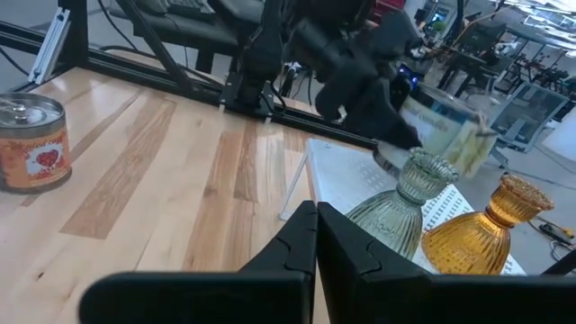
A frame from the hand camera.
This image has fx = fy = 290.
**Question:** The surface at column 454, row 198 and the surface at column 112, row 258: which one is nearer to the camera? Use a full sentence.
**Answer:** Measured from the camera, the closer of the surface at column 454, row 198 and the surface at column 112, row 258 is the surface at column 112, row 258.

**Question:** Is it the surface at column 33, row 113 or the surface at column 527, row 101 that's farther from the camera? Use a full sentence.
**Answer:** Between the surface at column 33, row 113 and the surface at column 527, row 101, the one lying at greater depth is the surface at column 527, row 101.

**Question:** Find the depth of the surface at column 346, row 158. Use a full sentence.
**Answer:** The surface at column 346, row 158 has a depth from the camera of 36.5 cm.

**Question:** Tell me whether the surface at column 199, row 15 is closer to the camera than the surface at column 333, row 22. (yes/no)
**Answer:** no

